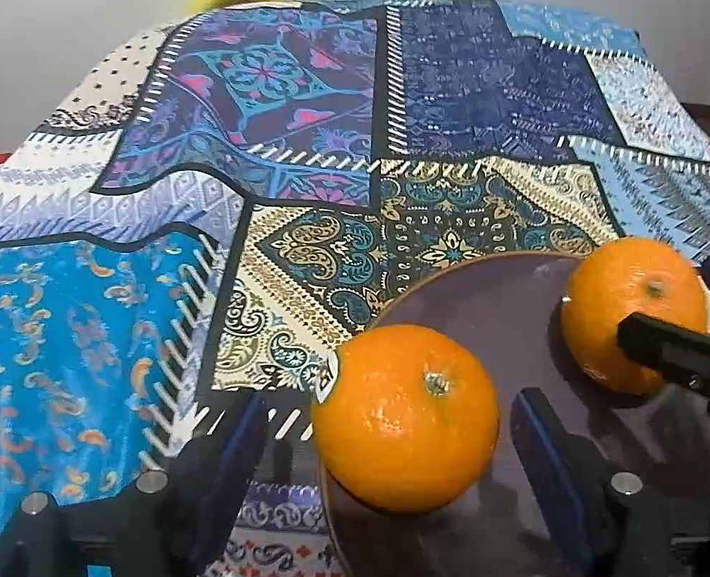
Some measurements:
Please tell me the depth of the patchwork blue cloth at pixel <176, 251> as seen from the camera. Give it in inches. The depth of the patchwork blue cloth at pixel <176, 251> is 8 inches.
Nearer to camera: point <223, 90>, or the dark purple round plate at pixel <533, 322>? Looking at point <223, 90> and the dark purple round plate at pixel <533, 322>, what sits nearer the lens is the dark purple round plate at pixel <533, 322>.
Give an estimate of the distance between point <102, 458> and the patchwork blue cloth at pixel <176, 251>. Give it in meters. Going straight from point <102, 458> to the patchwork blue cloth at pixel <176, 251> covers 0.10 meters.
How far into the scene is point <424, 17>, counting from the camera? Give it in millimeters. From the lens, point <424, 17> is about 405 millimeters away.
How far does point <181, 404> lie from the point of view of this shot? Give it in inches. The camera sees point <181, 404> at a depth of 7 inches.
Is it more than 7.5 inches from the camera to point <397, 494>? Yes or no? No.
